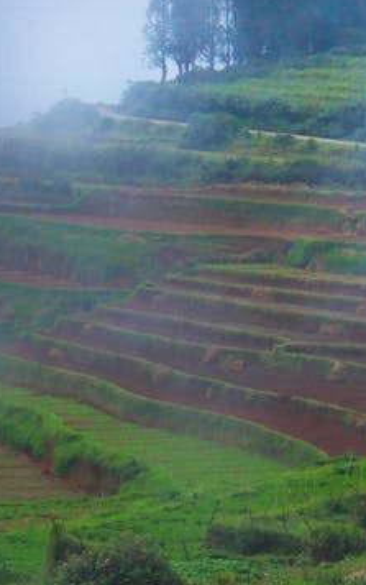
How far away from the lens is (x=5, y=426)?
4244cm

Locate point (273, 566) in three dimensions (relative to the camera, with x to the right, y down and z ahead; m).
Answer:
(1.19, 3.59, 17.94)

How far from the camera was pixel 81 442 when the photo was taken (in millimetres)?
37918

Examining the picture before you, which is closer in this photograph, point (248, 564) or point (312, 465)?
point (248, 564)

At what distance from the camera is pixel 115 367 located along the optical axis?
46.8 meters

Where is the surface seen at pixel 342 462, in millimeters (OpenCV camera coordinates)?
(3763, 4009, 32160)

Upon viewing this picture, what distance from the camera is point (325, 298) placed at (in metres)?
48.0

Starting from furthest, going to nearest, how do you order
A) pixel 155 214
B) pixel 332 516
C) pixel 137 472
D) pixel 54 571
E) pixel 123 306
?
pixel 155 214 → pixel 123 306 → pixel 137 472 → pixel 332 516 → pixel 54 571

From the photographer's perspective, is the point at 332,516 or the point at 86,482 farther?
the point at 86,482

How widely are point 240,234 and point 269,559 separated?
132ft

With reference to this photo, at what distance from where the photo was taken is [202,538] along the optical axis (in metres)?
23.3

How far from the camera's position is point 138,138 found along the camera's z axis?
77.6 meters

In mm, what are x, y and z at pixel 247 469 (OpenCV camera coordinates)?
(1621, 4468, 34464)

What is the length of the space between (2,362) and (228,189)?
1797cm

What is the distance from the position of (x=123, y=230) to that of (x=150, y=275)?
17.2 ft

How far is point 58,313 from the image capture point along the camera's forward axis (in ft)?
183

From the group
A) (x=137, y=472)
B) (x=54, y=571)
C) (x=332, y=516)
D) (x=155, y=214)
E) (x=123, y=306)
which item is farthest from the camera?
(x=155, y=214)

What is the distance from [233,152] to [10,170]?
1457 cm

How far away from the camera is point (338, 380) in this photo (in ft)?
134

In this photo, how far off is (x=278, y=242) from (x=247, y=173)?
9769 millimetres

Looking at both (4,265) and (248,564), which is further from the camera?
(4,265)

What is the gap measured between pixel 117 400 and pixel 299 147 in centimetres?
2742

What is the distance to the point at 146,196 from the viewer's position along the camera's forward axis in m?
66.0
